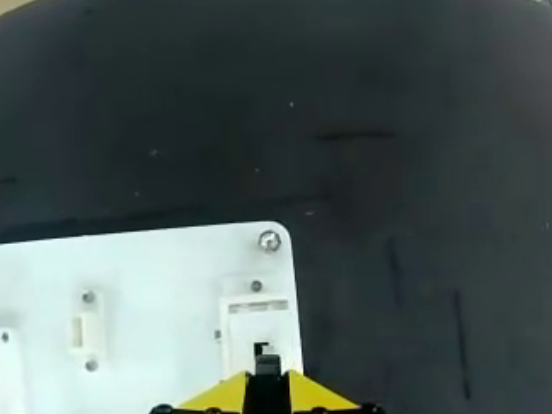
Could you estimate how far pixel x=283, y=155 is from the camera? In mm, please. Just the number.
177

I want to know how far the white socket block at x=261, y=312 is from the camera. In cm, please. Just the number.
12.7

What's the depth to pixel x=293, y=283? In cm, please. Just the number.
15.0

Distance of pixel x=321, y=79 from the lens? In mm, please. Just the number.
194

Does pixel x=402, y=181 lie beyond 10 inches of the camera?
No.

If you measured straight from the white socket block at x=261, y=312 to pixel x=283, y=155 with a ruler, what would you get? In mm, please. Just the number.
81

